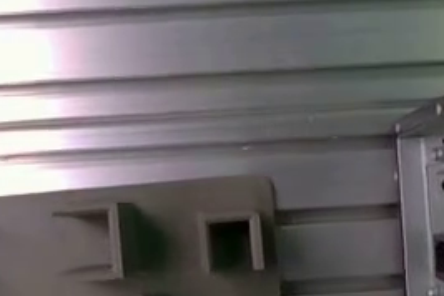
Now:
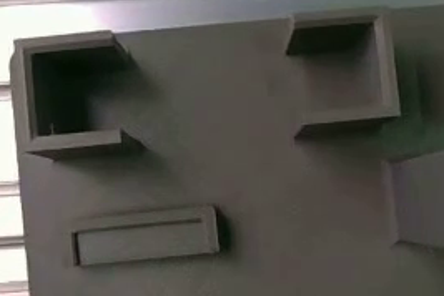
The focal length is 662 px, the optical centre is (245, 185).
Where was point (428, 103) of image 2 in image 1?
[174, 252]
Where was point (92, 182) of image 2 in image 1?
out of view
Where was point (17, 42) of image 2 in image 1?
out of view
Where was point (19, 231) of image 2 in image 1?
out of view
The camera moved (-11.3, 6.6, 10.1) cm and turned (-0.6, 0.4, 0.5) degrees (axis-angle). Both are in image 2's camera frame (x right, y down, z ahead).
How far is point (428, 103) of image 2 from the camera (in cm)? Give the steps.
In image 1: (174, 252)
Lens distortion: small
With the camera's turn undone = (174, 252) rotated by (0.6, -0.4, -0.5) degrees = (170, 246)
Disparity in x = 170 − 428 = -258 px
Pixels from centre = 170 − 245 = -75 px
Depth = (focal length × move right − pixels from centre × move ahead) / disparity = (662 × (-11.3) − (-75) × 10.1) / (-258) = (-7480.6 − (-757.5)) / (-258) = -6723.1 / (-258) = 26.1 cm
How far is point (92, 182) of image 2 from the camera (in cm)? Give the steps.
In image 1: out of view, so can't triangulate
Estimated depth ≈ 25.6 cm
